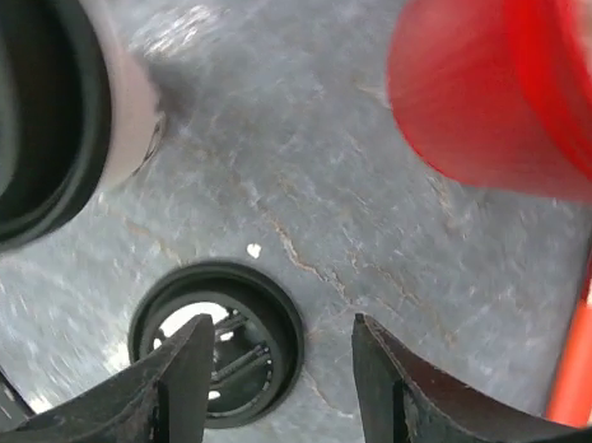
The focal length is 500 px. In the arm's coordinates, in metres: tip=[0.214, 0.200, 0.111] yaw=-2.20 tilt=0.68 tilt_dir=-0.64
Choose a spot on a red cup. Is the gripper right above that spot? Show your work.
Red cup: at (499, 105)
Where the gripper would land: (282, 262)
Offset right in the picture ≈ 0.054 m
Offset up in the picture ≈ 0.063 m
Picture right, in the arm's axes = (cos(yaw), sin(yaw)) = (cos(-2.20), sin(-2.20)) = (-0.589, -0.808)
Picture up, in the arm's axes = (-sin(yaw), cos(yaw)) = (0.808, -0.589)
Move = offset right * picture right + offset up * picture up = 0.054 * (-0.589, -0.808) + 0.063 * (0.808, -0.589) = (0.019, -0.081) m
Goal = tip + move = (0.214, 0.200) + (0.019, -0.081) = (0.233, 0.119) m
Distance to move = sqrt(0.019^2 + (-0.081)^2) = 0.083 m
Lined up (within 0.02 m)? 0.083 >= 0.02, so no
